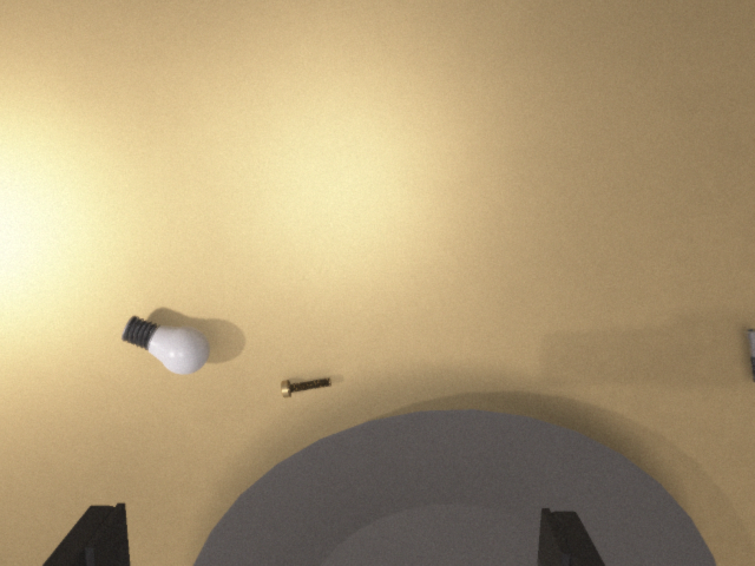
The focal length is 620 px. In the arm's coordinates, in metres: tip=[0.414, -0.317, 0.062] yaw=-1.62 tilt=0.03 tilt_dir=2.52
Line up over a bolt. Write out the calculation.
Bolt: pixel (303, 386)
Going straight down, the gripper lands at: (355, 370)
Error right in the picture ≈ -0.022 m
Error up in the picture ≈ -0.005 m
Picture right, in the arm's axes = (cos(yaw), sin(yaw)) = (cos(-1.62), sin(-1.62)) = (-0.049, -0.999)
Picture up, in the arm's axes = (-sin(yaw), cos(yaw)) = (0.999, -0.049)
Move = error right · picture right + error up · picture up = -0.022 · (-0.049, -0.999) + (-0.005) · (0.999, -0.049) = (-0.004, 0.022) m
Target = tip + move = (0.414, -0.317) + (-0.004, 0.022) = (0.410, -0.295) m
Distance to move = √((-0.004)² + 0.022²) = 0.022 m
Lined up to begin with (within 0.02 m)? 0.022 ≥ 0.02, so no
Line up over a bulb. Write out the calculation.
Bulb: pixel (169, 344)
Going straight down, the gripper lands at: (355, 370)
Error right in the picture ≈ -0.074 m
Error up in the picture ≈ 0.016 m
Picture right, in the arm's axes = (cos(yaw), sin(yaw)) = (cos(-1.62), sin(-1.62)) = (-0.049, -0.999)
Picture up, in the arm's axes = (-sin(yaw), cos(yaw)) = (0.999, -0.049)
Move = error right · picture right + error up · picture up = -0.074 · (-0.049, -0.999) + 0.016 · (0.999, -0.049) = (0.020, 0.073) m
Target = tip + move = (0.414, -0.317) + (0.020, 0.073) = (0.434, -0.244) m
Distance to move = √(0.020² + 0.073²) = 0.076 m
Lined up to begin with (within 0.02 m)? 0.076 ≥ 0.02, so no
